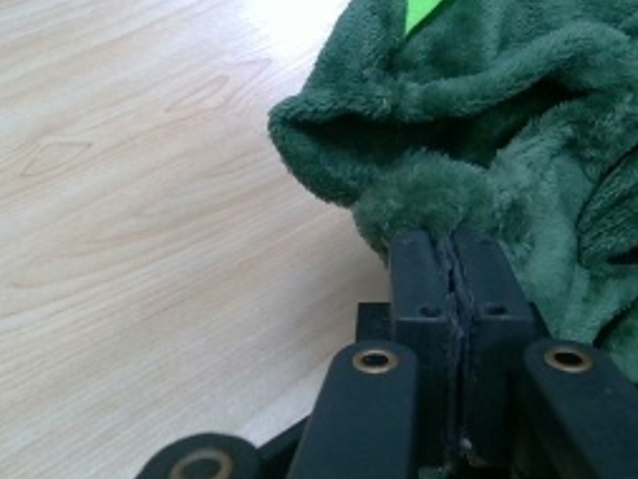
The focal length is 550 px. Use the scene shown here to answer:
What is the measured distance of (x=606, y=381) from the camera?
0.062 metres

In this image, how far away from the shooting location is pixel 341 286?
0.735 feet

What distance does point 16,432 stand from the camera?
199 millimetres

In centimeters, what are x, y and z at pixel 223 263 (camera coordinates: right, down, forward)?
(-3.9, 1.0, 23.2)

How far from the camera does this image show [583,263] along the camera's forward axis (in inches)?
5.81

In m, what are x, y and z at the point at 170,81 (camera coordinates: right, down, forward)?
(-0.075, -0.081, 0.291)

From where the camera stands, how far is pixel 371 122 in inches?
5.63

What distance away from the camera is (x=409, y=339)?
75mm

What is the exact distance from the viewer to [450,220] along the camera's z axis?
99mm

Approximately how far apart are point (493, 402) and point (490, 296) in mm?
15

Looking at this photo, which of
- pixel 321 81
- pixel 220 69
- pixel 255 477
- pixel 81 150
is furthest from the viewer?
pixel 220 69

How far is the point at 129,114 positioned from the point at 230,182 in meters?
0.067

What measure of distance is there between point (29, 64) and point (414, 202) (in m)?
0.269

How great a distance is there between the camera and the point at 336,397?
0.065 meters

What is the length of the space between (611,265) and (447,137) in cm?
6.2

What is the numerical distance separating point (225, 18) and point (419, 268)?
27.4 centimetres

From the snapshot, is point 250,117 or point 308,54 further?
point 308,54

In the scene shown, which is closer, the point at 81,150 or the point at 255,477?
the point at 255,477

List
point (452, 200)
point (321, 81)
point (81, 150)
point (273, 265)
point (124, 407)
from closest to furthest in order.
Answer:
point (452, 200) < point (321, 81) < point (124, 407) < point (273, 265) < point (81, 150)

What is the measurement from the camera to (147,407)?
20.1 cm

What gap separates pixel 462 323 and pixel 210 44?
268 mm

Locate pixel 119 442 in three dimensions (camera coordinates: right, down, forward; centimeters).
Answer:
(-6.7, 6.9, 19.5)

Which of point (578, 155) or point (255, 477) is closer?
point (255, 477)
